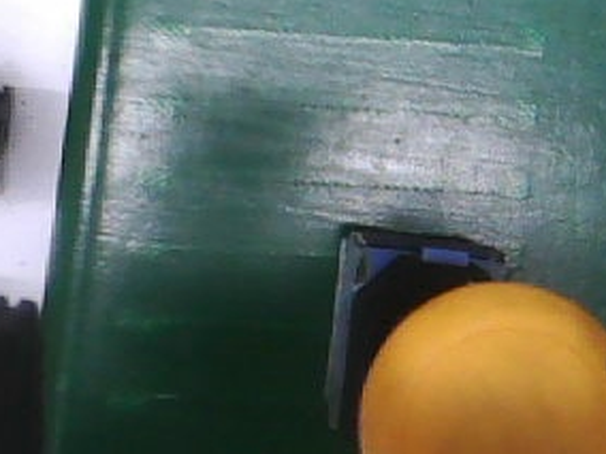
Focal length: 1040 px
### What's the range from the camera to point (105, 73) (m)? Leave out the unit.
0.210

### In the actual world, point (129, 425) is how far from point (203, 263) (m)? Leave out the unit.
0.035

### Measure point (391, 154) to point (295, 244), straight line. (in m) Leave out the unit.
0.027

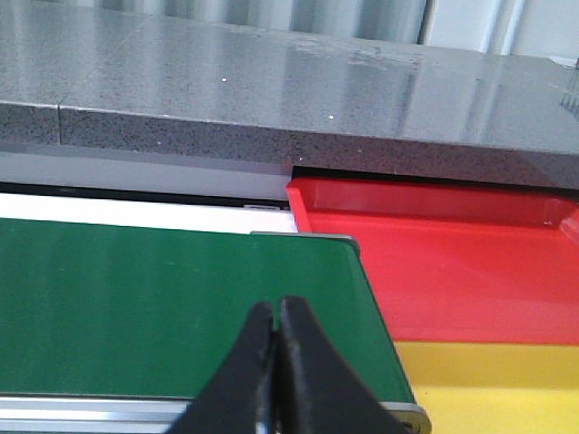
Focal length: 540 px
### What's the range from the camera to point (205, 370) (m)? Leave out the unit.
0.266

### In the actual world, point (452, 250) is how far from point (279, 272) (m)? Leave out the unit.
0.255

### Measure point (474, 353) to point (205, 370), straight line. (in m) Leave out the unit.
0.196

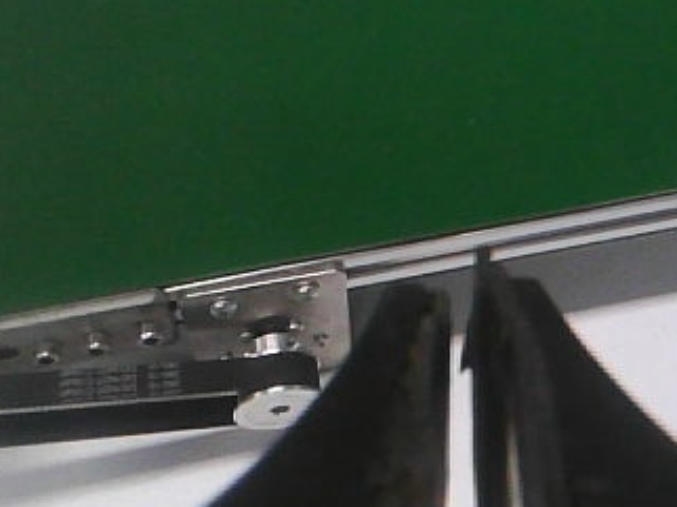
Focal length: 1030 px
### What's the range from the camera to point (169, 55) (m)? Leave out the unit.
0.357

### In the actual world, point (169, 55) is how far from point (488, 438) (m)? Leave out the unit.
0.263

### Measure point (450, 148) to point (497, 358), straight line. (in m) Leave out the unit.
0.226

